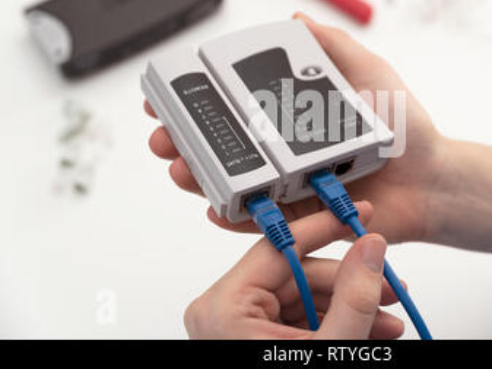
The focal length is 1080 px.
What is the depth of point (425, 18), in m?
0.726
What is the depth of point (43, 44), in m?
0.663
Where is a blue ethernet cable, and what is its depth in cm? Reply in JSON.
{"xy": [351, 219], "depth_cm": 51.3}
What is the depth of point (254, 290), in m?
0.494
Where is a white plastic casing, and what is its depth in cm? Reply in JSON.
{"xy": [266, 129], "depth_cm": 52.6}
